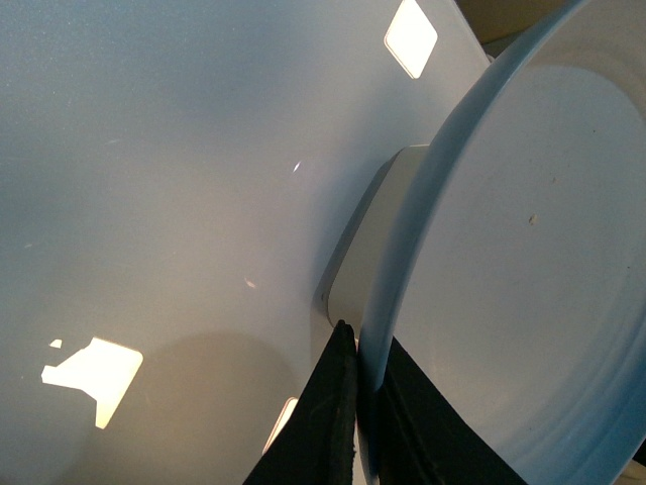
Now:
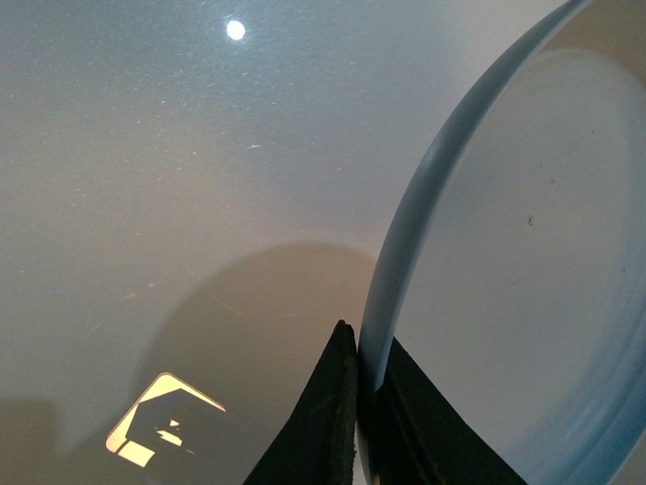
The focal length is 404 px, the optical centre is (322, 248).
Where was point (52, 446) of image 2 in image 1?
out of view
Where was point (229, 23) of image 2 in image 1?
out of view
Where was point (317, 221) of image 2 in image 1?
out of view
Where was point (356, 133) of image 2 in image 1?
out of view
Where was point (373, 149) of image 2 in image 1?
out of view
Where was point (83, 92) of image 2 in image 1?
out of view
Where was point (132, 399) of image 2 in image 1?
out of view
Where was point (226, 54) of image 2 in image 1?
out of view
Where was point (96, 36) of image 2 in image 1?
out of view
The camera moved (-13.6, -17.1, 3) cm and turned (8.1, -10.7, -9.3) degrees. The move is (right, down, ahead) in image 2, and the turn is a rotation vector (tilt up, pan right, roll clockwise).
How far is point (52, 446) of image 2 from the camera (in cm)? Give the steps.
Same point in image 1: out of view, so can't triangulate
Depth by eye ≈ 22.0 cm
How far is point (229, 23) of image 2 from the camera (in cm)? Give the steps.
Same point in image 1: out of view, so can't triangulate
Depth by eye ≈ 24.5 cm
